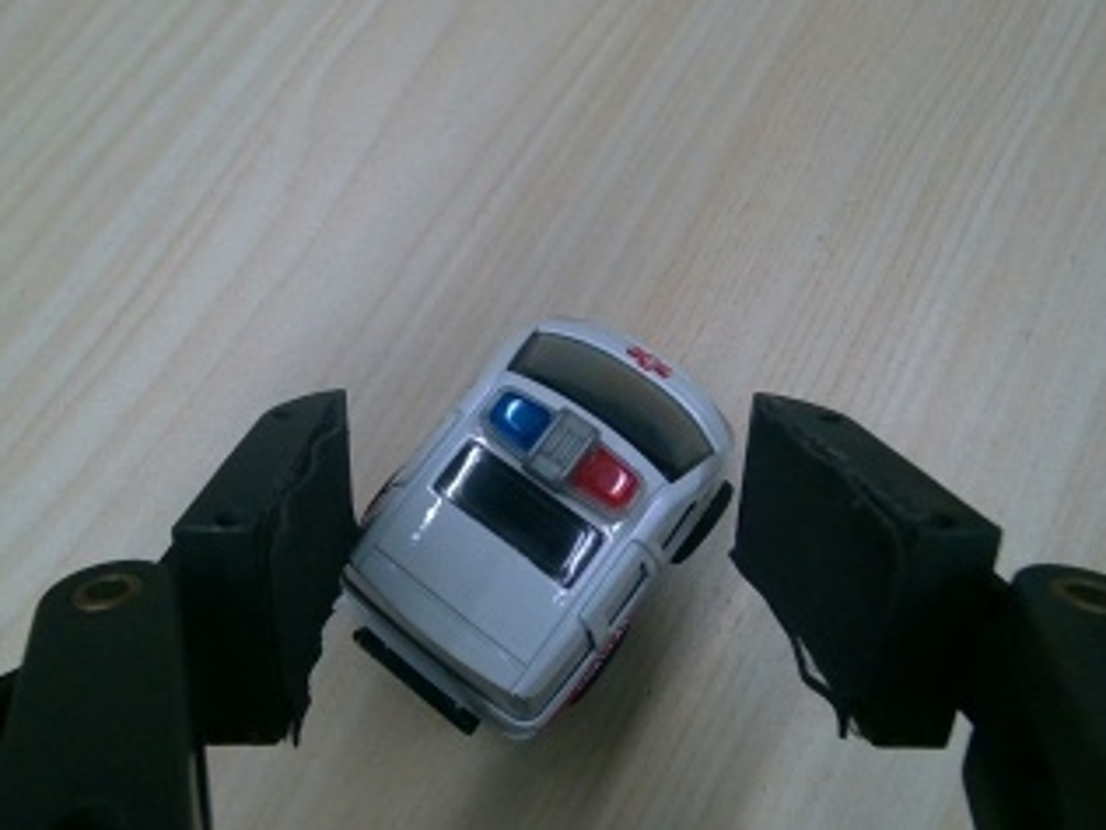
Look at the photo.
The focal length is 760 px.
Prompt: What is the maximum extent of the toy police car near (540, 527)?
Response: 5.7 cm

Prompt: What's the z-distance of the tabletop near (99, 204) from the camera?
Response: 15.3 cm

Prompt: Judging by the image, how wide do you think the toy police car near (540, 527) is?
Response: 3.4 cm

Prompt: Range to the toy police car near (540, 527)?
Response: 9.6 cm

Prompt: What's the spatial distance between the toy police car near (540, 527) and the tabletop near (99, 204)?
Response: 11.7 cm

